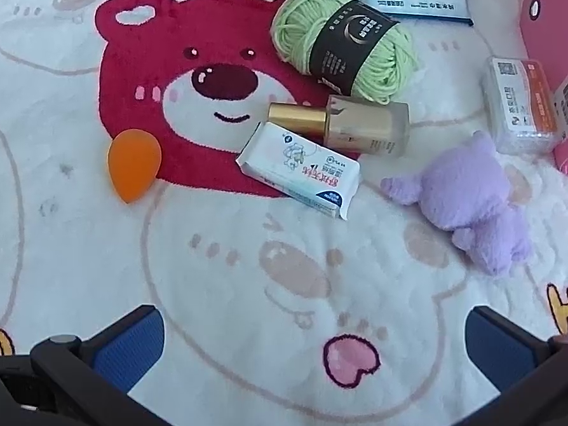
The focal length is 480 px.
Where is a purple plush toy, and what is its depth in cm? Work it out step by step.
Position in the image: (462, 193)
Edges: (434, 160), (492, 274)
Size in the image = √((492 − 434)² + (274 − 160)²) = 128 px
Physical size ≈ 9.4 cm
Depth = focal length × physical size ÷ size in the image = 480 × 9.4 ÷ 128 = 35.2 cm
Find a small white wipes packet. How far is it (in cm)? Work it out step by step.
Position in the image: (279, 158)
Edges: (247, 144), (354, 193)
Size in the image = √((354 − 247)² + (193 − 144)²) = 118 px
Physical size ≈ 8.7 cm
Depth = focal length × physical size ÷ size in the image = 480 × 8.7 ÷ 118 = 35.4 cm
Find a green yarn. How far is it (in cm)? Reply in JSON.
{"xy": [304, 15], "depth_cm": 35.5}
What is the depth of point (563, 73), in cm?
36.8
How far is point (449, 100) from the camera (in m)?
0.41
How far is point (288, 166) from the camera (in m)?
0.34
